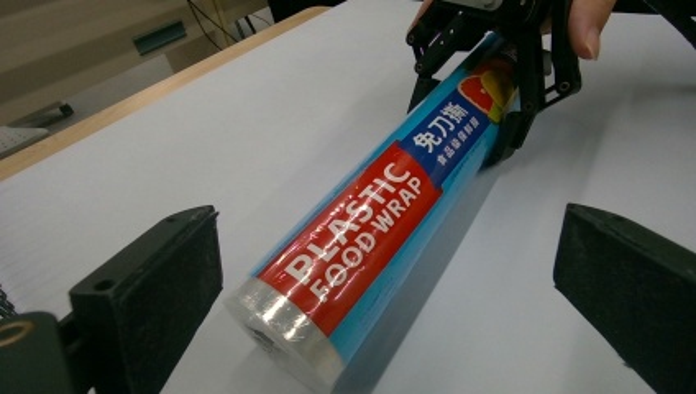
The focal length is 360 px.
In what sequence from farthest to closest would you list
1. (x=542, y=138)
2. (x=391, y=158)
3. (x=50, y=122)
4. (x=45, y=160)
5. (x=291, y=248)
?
(x=50, y=122) > (x=45, y=160) > (x=542, y=138) > (x=391, y=158) > (x=291, y=248)

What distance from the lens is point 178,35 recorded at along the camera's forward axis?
4.373 ft

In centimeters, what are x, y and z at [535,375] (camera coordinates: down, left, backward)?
(7.9, -8.3, -15.7)

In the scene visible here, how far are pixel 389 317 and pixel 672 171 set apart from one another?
21.3 cm

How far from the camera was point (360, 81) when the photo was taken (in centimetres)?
37.9

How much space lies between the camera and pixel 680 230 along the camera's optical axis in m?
0.201

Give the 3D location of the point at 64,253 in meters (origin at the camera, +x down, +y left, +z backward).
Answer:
(0.040, 0.199, -0.247)

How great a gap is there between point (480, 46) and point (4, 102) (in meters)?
1.357

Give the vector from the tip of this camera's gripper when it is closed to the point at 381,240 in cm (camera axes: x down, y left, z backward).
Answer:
(1.2, -0.5, -4.6)

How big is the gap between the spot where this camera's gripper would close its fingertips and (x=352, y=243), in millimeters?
43

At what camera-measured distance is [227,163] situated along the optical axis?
0.302 meters

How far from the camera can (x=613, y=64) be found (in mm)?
343

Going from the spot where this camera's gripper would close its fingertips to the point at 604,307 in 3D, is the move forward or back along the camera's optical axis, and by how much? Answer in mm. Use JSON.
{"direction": "back", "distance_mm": 34}

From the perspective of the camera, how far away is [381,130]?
12.18 inches

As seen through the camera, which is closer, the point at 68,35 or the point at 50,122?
the point at 68,35

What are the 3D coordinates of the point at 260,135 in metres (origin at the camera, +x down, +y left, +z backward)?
(-0.057, 0.081, -0.327)

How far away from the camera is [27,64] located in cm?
104.4

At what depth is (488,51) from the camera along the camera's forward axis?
250mm

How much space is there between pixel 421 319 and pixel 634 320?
11.8cm

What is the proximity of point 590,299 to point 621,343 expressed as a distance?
1.1cm

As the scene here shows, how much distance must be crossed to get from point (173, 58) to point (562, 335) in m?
1.997

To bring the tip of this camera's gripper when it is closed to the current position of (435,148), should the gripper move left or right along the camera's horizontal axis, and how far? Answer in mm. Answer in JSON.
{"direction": "right", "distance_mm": 38}

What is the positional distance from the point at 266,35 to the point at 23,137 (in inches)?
54.87

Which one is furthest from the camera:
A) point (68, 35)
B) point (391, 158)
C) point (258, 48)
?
point (68, 35)

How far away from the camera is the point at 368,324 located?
0.152 meters

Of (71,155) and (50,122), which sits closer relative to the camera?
(71,155)

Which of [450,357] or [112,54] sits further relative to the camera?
[112,54]
